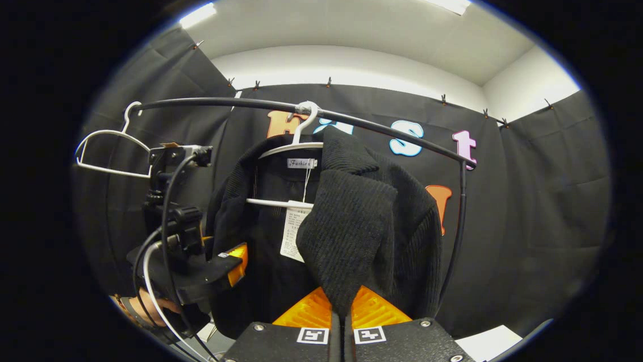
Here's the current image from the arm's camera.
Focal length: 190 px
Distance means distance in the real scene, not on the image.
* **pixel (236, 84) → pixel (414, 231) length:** 73.1 inches.
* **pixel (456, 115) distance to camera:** 36.6 inches.
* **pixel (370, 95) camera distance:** 42.0 inches.
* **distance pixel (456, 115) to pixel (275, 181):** 51.1 inches.
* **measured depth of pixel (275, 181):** 11.7 inches.
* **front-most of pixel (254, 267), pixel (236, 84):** Pixel (254, 267).
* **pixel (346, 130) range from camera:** 40.5 inches.
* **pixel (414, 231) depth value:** 6.6 inches.
